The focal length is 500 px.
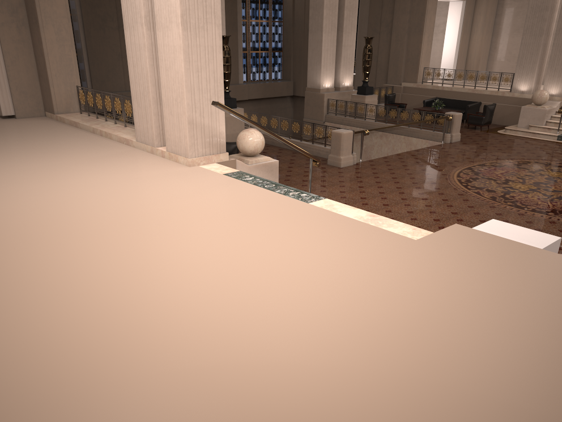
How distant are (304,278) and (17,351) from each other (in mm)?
2207

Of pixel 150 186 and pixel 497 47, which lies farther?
pixel 497 47

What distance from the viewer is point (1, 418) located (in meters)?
2.57

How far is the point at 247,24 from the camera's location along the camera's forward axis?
24.5 meters

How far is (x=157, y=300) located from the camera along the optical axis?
150 inches

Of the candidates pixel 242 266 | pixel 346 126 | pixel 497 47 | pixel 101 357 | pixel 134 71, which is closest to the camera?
pixel 101 357

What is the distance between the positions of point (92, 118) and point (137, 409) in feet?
32.3

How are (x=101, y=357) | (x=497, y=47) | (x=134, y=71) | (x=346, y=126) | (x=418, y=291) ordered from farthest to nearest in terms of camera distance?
(x=497, y=47)
(x=346, y=126)
(x=134, y=71)
(x=418, y=291)
(x=101, y=357)

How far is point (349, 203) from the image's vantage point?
30.9 ft

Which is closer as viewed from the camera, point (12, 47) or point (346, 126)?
point (12, 47)

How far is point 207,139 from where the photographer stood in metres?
7.97

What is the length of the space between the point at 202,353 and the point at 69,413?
862 millimetres

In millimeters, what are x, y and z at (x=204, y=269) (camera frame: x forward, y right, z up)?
(4368, -671, -511)

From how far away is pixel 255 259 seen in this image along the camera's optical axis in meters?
4.58

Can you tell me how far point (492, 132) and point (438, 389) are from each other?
15678 mm

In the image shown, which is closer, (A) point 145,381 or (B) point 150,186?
(A) point 145,381

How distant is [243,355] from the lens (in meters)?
3.13

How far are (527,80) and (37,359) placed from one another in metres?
18.3

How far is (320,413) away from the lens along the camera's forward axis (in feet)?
8.62

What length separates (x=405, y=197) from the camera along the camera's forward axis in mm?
9797

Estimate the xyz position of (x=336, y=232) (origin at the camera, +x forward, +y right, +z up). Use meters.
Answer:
(5.25, 0.59, -0.23)

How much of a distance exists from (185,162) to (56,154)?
2.38m

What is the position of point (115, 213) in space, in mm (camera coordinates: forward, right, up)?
(5745, -1887, -33)
